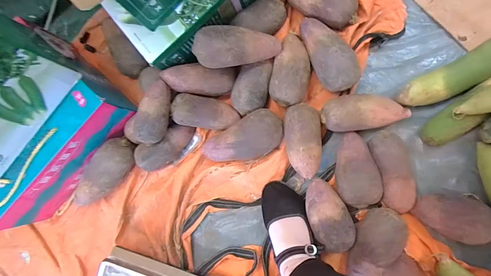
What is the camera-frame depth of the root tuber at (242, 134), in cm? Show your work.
Opposite edges: (209, 159), (278, 116)
Real size across the view ≈ 16.0 cm
Size in the image = √((278 − 209)² + (159 − 116)²) = 81 px
Focal length ≈ 280 px
Depth = focal length × real size ÷ size in the image = 280 × 16.0 ÷ 81 = 55.3 cm
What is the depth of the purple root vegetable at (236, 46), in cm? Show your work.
Opposite edges: (191, 48), (281, 44)
Real size across the view ≈ 16.6 cm
Size in the image = √((281 − 191)² + (48 − 44)²) = 90 px
Depth = focal length × real size ÷ size in the image = 280 × 16.6 ÷ 90 = 51.6 cm
